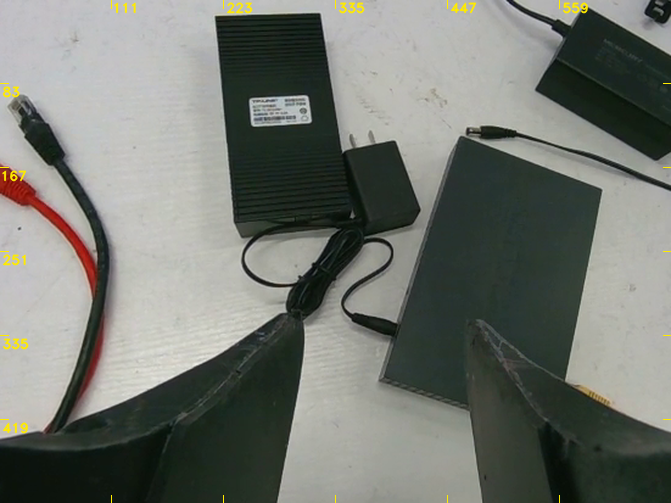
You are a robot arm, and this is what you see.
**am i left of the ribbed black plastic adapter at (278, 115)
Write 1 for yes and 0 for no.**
0

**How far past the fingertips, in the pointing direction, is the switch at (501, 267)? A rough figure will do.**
12 cm.

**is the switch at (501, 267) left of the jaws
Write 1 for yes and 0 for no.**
0

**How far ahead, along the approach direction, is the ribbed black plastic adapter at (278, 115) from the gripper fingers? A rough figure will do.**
19 cm.

